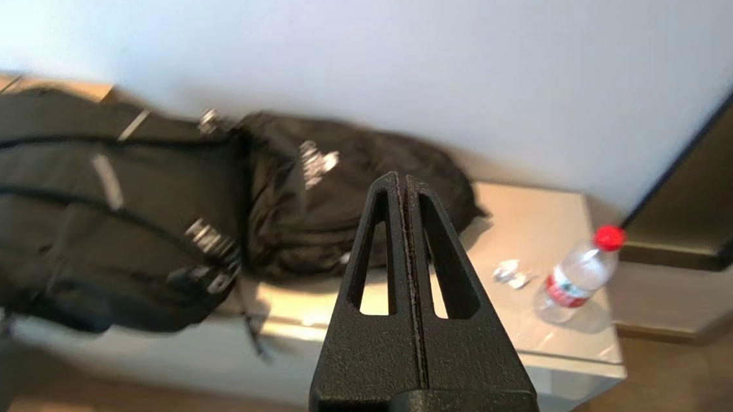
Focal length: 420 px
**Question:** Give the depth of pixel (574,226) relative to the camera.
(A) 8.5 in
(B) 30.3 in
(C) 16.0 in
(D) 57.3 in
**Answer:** B

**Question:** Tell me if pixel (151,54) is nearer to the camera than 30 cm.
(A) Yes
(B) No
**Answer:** B

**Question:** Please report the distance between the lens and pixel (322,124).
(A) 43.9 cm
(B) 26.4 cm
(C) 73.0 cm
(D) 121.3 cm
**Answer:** C

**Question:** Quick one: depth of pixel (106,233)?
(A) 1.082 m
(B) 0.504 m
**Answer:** B

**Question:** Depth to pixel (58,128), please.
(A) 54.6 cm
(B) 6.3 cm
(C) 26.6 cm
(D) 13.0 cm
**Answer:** A

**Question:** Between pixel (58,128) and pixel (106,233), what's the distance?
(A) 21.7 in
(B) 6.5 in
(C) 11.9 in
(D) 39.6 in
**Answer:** B

